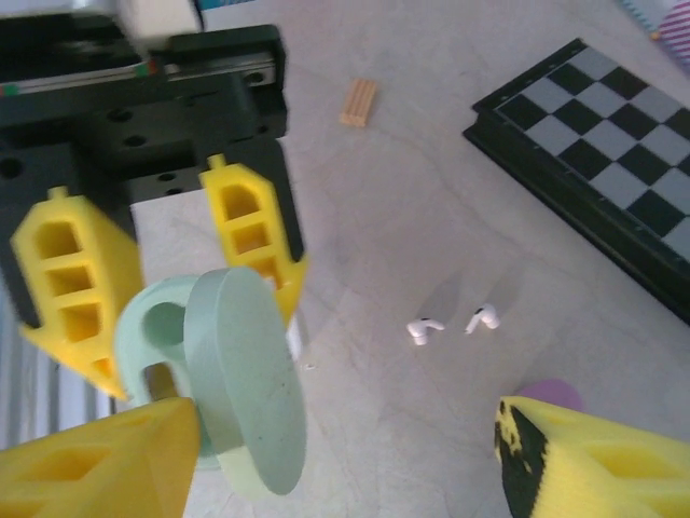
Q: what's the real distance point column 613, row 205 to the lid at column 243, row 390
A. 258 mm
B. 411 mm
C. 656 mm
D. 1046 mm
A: B
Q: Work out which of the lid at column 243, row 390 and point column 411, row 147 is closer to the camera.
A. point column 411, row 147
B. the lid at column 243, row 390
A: B
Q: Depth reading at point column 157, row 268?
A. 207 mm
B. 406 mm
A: B
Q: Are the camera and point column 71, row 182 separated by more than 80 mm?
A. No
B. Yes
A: B
